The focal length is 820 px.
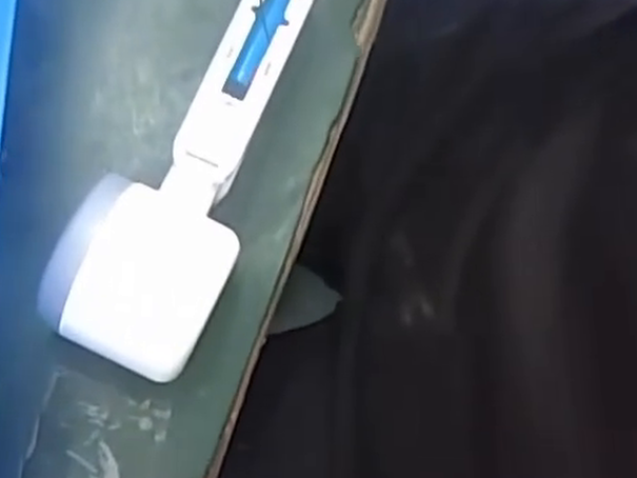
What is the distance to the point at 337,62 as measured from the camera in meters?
0.34

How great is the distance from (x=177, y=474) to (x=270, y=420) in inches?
8.41

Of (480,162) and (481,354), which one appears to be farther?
(480,162)

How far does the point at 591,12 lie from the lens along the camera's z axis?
1.688 feet

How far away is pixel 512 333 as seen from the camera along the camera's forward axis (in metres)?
0.32

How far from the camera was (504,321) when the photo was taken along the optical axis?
0.33 meters

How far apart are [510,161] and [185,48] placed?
0.508 ft

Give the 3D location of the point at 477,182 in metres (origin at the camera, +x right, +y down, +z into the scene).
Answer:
(0.073, -0.027, 0.398)

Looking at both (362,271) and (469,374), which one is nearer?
(469,374)

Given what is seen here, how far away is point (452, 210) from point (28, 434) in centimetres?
22.0

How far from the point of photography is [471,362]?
0.33 meters

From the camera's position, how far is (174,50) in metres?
0.33

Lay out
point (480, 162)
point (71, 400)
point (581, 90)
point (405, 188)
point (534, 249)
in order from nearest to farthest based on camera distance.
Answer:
point (71, 400)
point (534, 249)
point (581, 90)
point (480, 162)
point (405, 188)

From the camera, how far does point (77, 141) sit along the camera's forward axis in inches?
12.39

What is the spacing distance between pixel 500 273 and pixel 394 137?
166 mm

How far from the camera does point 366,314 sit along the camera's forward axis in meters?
0.45

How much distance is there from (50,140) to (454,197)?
0.20 m

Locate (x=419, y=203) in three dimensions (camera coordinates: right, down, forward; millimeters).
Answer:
(51, -18, 434)

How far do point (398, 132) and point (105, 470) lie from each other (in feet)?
0.89

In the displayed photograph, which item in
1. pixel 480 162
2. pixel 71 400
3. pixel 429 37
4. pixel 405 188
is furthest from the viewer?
pixel 429 37

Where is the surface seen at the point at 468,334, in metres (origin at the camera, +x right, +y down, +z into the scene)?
(0.059, 0.038, 0.340)

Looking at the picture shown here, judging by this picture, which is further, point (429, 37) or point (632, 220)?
point (429, 37)

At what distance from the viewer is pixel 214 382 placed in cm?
31.2
